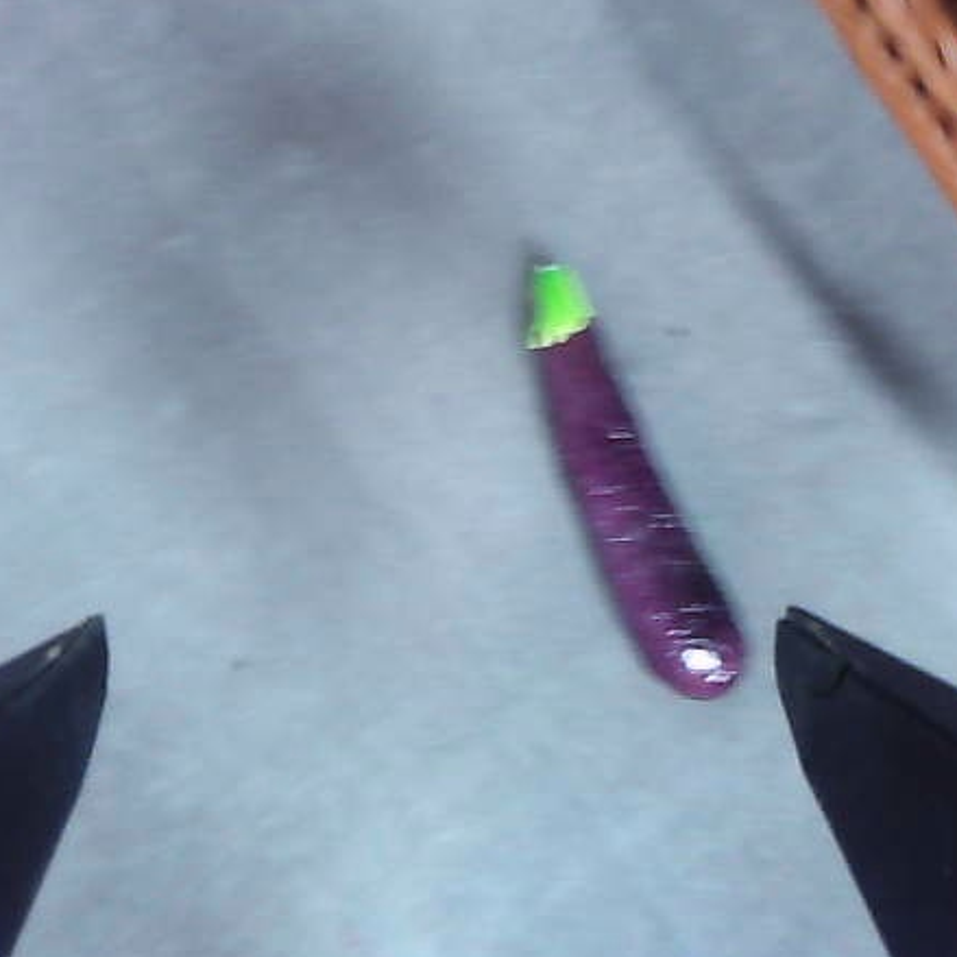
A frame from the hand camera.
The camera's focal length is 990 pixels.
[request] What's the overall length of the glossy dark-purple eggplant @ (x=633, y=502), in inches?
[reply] 7.0 inches.
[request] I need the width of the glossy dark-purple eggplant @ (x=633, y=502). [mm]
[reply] 32 millimetres.
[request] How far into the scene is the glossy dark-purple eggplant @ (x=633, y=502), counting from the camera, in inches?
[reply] 14.4 inches.
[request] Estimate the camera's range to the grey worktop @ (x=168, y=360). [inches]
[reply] 16.1 inches.
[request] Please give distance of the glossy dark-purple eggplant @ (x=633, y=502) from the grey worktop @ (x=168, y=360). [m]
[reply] 0.197 metres.
